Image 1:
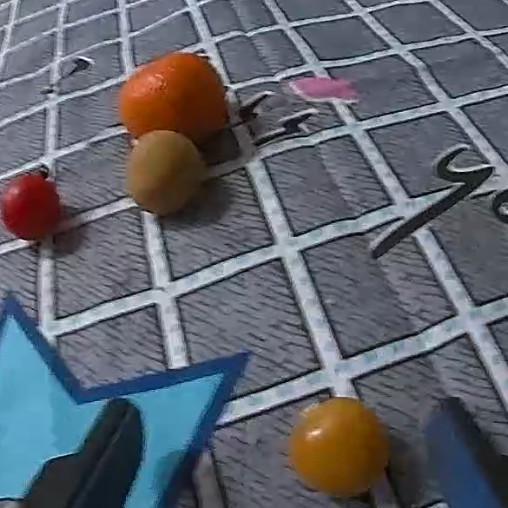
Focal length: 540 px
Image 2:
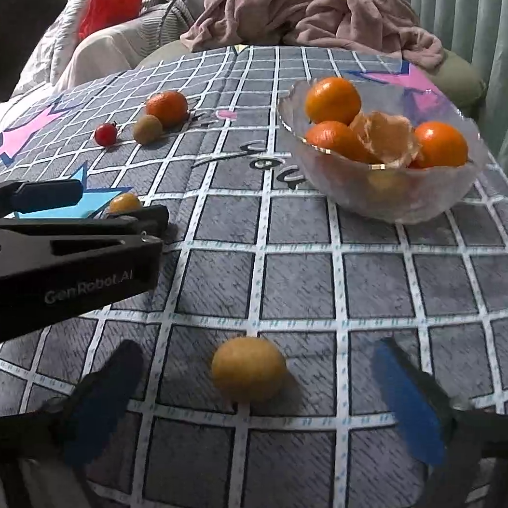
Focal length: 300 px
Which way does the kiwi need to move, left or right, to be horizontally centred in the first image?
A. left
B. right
B
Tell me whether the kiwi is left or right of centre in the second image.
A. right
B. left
B
